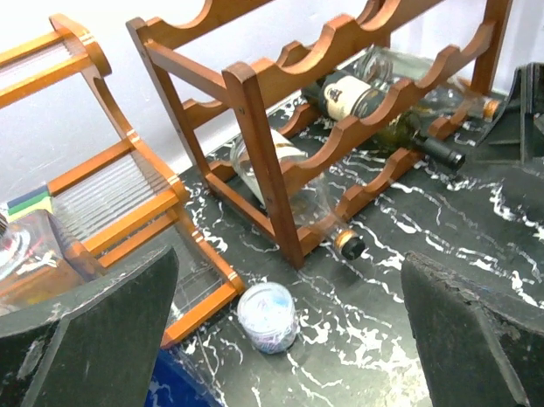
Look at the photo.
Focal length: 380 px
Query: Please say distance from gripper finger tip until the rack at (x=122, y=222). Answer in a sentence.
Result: Measured from the fingertips, the rack at (x=122, y=222) is 267 mm away.
